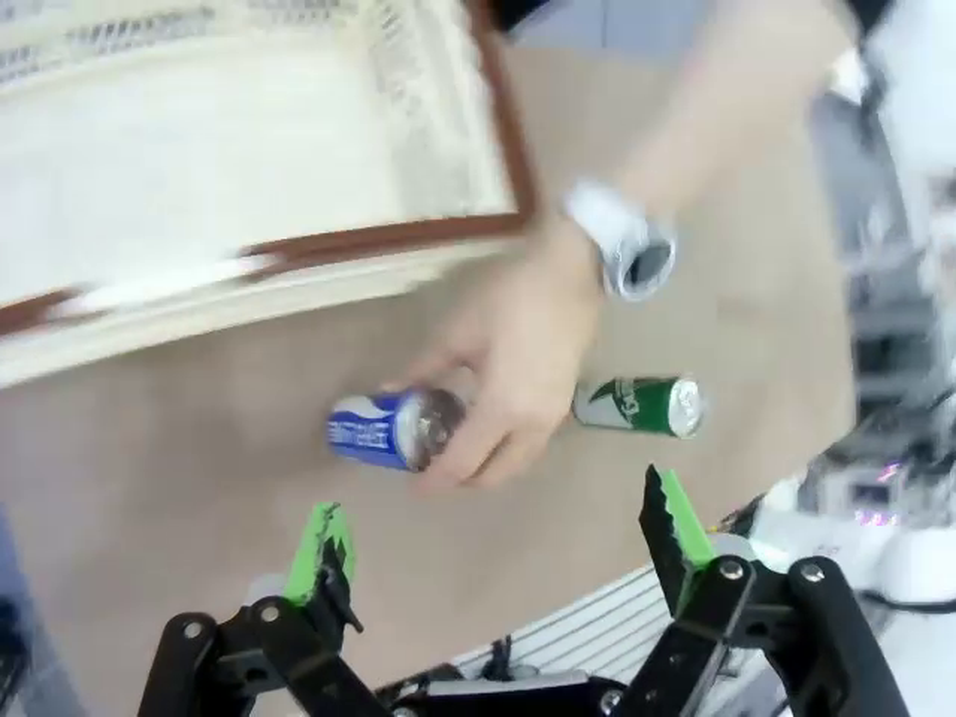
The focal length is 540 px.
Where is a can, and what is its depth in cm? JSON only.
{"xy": [665, 407], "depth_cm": 43.2}
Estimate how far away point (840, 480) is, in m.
2.488
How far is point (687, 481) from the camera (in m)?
0.621
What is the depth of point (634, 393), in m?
0.465
